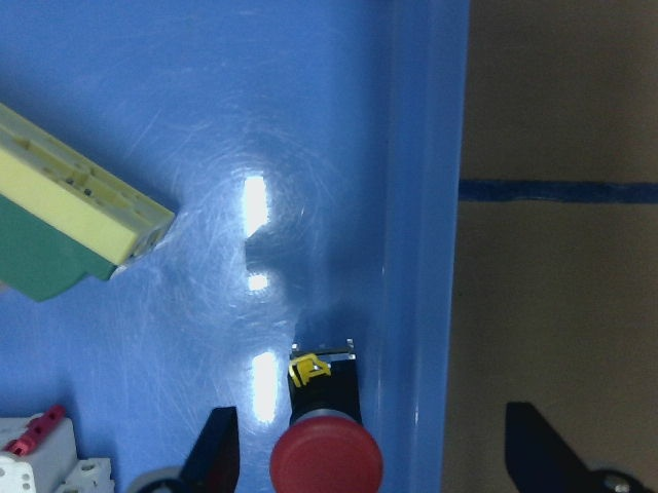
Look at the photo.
Measured from the fingertips, the blue tray at pixel (309, 102) is 13.2 centimeters away.
For the fingers to line up with the button at pixel (326, 457), the hand should shift 1.4 centimeters to the left.
Looking through the wrist camera, the vertical separation between the gripper's forward line and the button at pixel (326, 457) is 1.2 centimeters down.
The distance from the camera to the button at pixel (326, 457) comes out to 15.8 centimeters.
